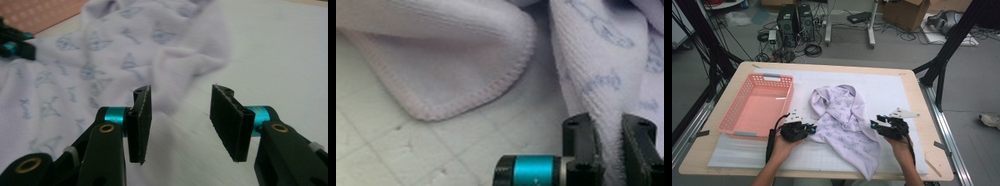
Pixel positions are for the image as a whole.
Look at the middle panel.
the spot at (438, 80) range from camera: 15.3 centimeters.
viewer distance to the spot at (410, 0): 13.1 centimeters.
depth at the spot at (500, 146): 13.7 centimeters.
3D distance between the spot at (392, 101) and the spot at (500, 146): 4.6 centimeters.
direct distance the spot at (643, 80)–the spot at (410, 0): 10.6 centimeters.
the spot at (643, 80) depth estimate: 16.3 centimeters.
